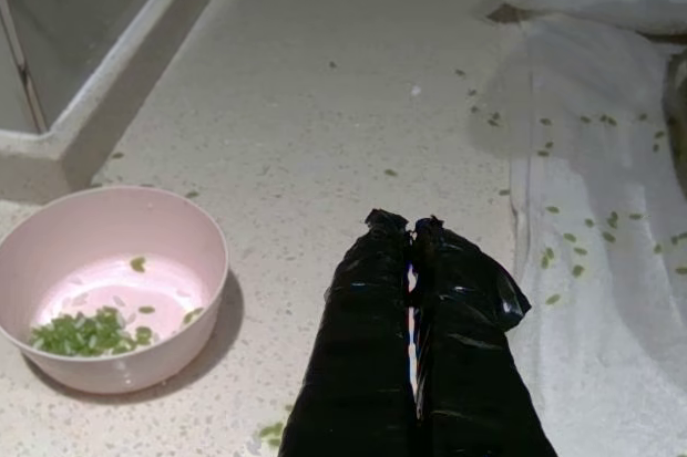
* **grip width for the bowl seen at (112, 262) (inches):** 4.6
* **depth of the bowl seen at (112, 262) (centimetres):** 41.4
